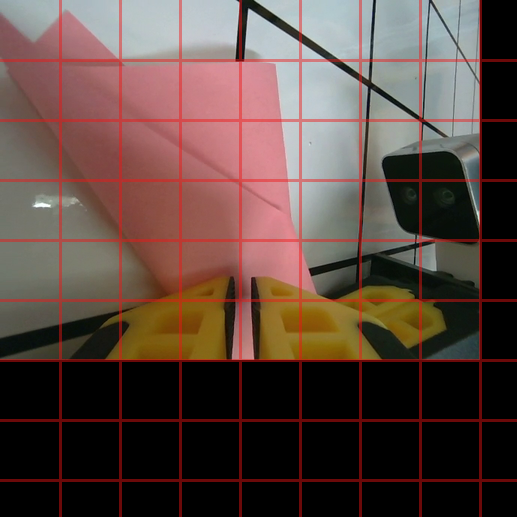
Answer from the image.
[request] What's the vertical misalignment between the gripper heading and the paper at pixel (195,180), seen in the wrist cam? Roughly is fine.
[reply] Up by 34 millimeters.
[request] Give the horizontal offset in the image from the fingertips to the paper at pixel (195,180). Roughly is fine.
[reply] Left by 14 millimeters.
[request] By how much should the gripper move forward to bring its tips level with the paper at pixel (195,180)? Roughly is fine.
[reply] 10 millimeters.
